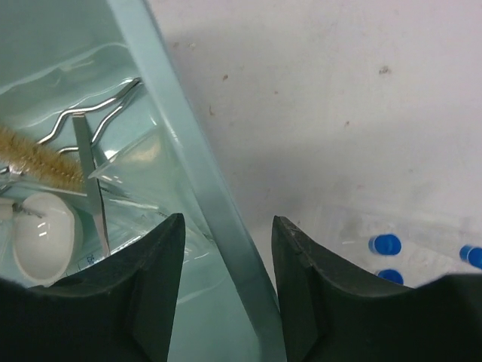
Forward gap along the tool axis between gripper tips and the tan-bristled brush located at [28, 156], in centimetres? I'd say 9.6 cm.
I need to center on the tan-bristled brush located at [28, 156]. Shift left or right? Should be left.
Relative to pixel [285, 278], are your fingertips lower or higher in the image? In the image, the fingertips appear higher than pixel [285, 278].
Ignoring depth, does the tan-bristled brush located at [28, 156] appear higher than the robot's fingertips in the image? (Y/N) Y.
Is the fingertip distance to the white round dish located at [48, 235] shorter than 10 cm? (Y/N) N
